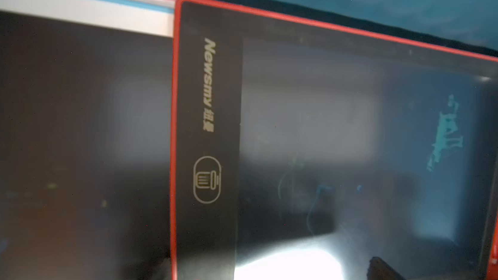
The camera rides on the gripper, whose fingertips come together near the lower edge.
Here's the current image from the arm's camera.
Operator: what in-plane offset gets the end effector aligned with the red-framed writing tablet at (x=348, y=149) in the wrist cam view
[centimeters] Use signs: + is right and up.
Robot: 4.2, 4.1
